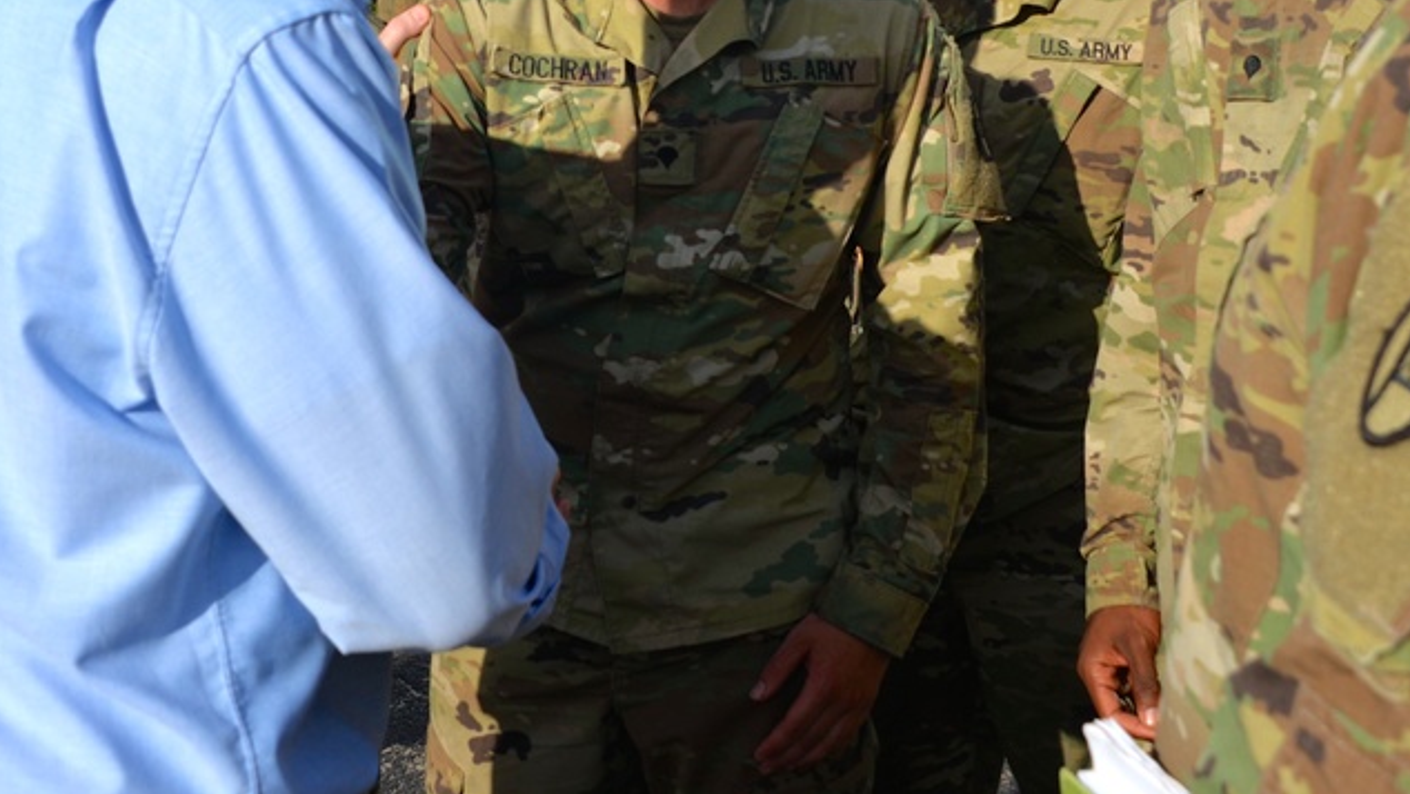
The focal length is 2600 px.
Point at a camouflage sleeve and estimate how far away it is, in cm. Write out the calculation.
Pixel: (919, 356)
Edges: (892, 650), (937, 23)
Size in pixels = sqrt((937 - 892)^2 + (650 - 23)^2) = 629 px
Physical size ≈ 49.3 cm
Depth = focal length * physical size / size in pixels = 2600 * 49.3 / 629 = 203.8 cm
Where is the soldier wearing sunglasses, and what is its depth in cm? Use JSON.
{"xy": [1222, 41], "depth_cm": 197.0}
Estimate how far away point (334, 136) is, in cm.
136.0
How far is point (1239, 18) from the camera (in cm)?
196.1
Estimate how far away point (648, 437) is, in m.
2.003
